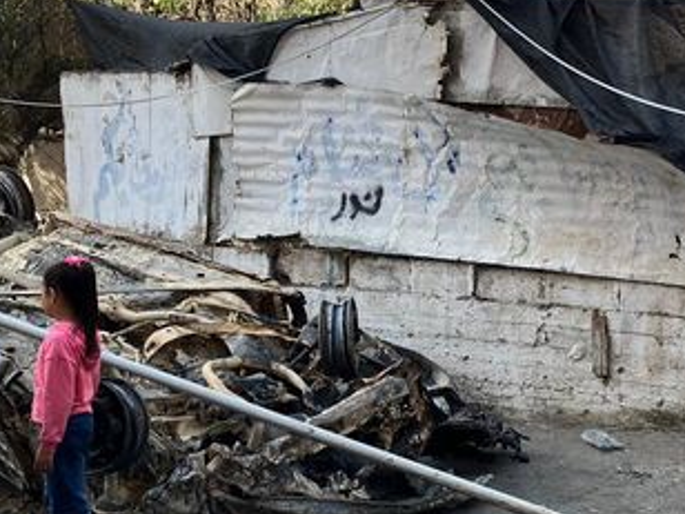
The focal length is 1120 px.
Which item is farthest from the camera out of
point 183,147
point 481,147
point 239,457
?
point 183,147

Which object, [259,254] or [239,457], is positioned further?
[259,254]

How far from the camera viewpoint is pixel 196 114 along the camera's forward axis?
889 cm

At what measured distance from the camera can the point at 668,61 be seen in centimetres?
634

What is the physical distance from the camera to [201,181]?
353 inches

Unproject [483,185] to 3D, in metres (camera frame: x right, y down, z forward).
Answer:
(0.97, -0.49, 7.64)

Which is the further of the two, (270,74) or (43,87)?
(43,87)

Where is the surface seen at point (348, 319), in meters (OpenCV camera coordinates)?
(0.03, 0.33, 5.93)

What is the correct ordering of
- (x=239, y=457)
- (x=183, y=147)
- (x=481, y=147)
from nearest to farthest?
(x=239, y=457) → (x=481, y=147) → (x=183, y=147)

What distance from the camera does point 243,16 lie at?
1227 cm

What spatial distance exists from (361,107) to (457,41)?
90 centimetres

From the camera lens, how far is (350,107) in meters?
8.11

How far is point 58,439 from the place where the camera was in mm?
4473

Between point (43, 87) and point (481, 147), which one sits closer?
point (481, 147)

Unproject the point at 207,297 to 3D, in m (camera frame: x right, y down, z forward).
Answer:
(-0.76, 0.23, 6.43)

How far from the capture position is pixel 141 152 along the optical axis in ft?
30.5

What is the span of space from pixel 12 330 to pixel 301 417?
1432 millimetres

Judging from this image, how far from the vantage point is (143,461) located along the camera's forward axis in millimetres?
4910

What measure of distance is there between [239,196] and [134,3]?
410 cm

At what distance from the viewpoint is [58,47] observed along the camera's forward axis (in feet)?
31.7

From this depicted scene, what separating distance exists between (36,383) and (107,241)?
257 centimetres

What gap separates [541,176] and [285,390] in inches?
109

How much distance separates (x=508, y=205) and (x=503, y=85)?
0.81m
